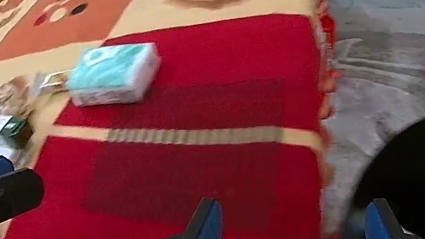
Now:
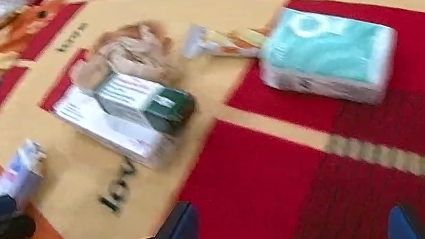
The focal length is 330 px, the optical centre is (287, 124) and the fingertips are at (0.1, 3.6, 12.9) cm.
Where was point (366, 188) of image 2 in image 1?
[127, 159]
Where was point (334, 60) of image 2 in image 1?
[106, 76]
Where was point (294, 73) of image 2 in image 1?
[84, 91]
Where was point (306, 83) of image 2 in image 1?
[93, 97]
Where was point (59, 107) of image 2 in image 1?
out of view
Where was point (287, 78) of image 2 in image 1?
[83, 96]
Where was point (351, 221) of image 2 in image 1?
[115, 183]
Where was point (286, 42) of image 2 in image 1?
[79, 71]
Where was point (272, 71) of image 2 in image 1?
[75, 93]
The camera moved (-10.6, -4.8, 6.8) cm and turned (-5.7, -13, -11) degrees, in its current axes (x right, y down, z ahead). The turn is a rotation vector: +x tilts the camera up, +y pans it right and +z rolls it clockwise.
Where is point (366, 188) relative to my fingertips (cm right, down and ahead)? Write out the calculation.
In image 1: (127, 159)
Lens distortion: too large to triangulate
Depth by eye ≈ 16.7 cm
Right of the camera ≈ 4.1 cm
Down from the camera ≈ 3.4 cm
Offset = (right, down, depth) - fingertips = (4.1, 3.4, 16.7) - (0.1, 3.6, 12.9) = (4.0, -0.2, 3.8) cm
Is that point where the fingertips would close? no
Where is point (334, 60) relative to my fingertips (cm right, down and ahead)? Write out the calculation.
In image 1: (106, 76)
Lens distortion: too large to triangulate
Depth by eye ≈ 18.7 cm
Right of the camera = (x - centre x) * depth / focal length = (334 - 287) * 18.7 / 330 = 2.7 cm
Down from the camera = (y - centre y) * depth / focal length = (60 - 124) * 18.7 / 330 = -3.6 cm
Offset = (right, down, depth) - fingertips = (2.7, -3.6, 18.7) - (0.1, 3.6, 12.9) = (2.6, -7.2, 5.8) cm
Is that point where the fingertips would close? no
